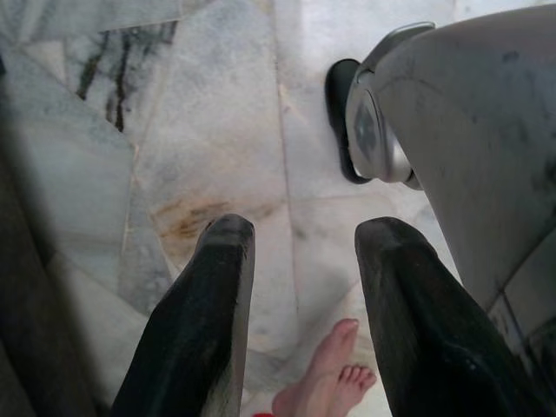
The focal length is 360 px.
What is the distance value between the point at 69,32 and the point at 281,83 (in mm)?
355

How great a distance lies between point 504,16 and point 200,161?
0.529 metres

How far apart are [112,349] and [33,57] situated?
60.6cm

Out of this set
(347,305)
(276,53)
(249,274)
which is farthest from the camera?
(347,305)

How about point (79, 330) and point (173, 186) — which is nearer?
point (173, 186)

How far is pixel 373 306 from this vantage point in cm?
8.7

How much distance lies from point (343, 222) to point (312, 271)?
0.113 m

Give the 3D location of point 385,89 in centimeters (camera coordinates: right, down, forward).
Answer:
(6.9, -7.8, 23.3)

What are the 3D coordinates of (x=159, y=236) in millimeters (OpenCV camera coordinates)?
(-230, 54, 667)

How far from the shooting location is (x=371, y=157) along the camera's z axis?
0.318 metres

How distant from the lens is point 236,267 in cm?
7.1

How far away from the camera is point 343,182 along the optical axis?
60.7 centimetres

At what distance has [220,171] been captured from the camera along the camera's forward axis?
2.022 ft

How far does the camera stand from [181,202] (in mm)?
641

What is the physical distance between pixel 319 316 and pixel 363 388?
0.185m

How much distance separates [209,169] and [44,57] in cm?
32.7

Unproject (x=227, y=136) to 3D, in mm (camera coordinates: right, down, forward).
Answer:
(-91, -120, 595)

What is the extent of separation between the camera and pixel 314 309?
69.4 cm

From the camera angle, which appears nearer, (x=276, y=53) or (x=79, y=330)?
(x=276, y=53)

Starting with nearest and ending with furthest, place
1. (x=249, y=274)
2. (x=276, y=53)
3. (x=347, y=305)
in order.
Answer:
1. (x=249, y=274)
2. (x=276, y=53)
3. (x=347, y=305)

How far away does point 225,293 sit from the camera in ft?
0.209

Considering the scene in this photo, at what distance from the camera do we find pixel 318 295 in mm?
683

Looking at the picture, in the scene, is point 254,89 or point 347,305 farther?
point 347,305
